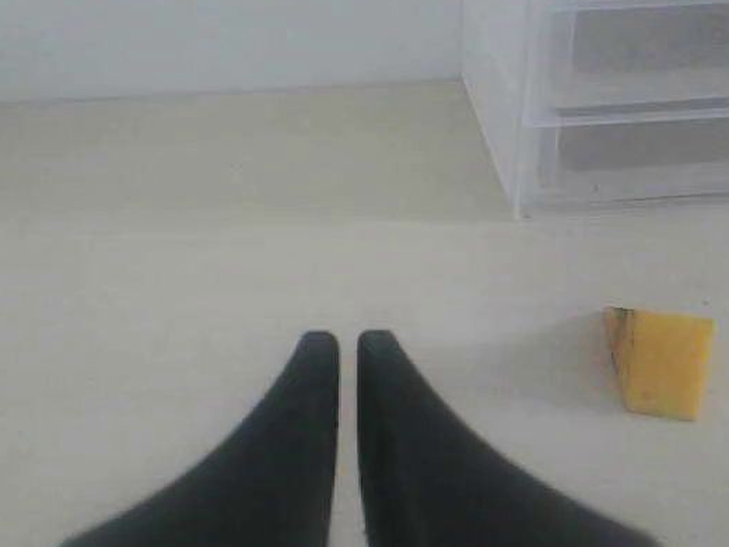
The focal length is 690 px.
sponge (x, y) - x=662, y=358
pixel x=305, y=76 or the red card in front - red card not visible
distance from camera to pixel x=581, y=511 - 0.07 meters
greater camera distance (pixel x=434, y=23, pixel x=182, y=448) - pixel x=434, y=23
